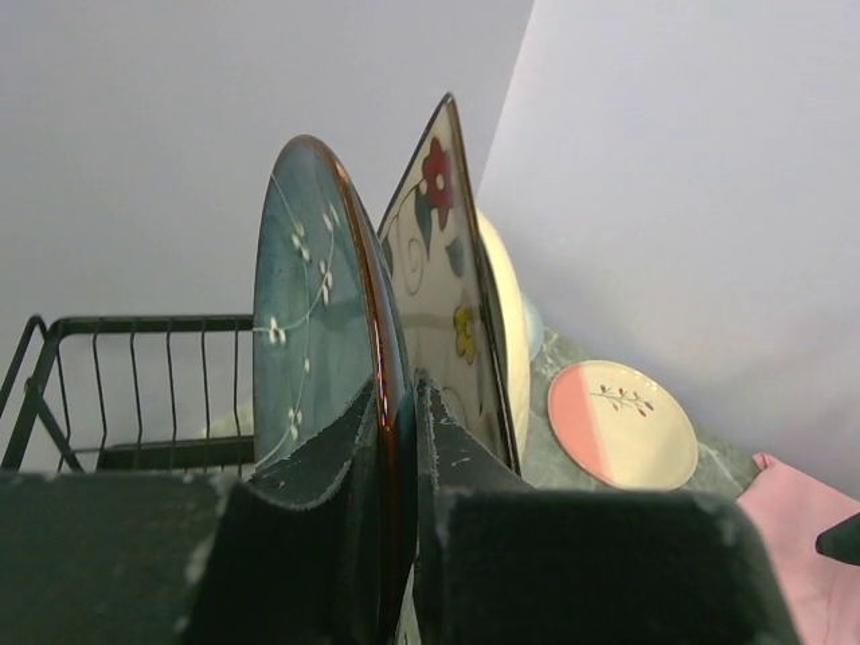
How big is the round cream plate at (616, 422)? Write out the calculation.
Physical span ~ 20.9 cm
Opposite edges: (554, 382), (691, 473)
Span in the image = sqrt((691 - 554)**2 + (473 - 382)**2) = 164 px
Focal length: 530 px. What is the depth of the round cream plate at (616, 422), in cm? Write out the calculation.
Depth = focal length * physical span / span in the image = 530 * 20.9 / 164 = 67.5 cm
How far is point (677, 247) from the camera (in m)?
0.678
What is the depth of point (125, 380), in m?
0.468
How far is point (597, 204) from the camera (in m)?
0.720
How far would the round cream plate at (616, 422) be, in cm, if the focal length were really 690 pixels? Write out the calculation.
Depth = focal length * physical span / span in the image = 690 * 20.9 / 164 = 87.9 cm
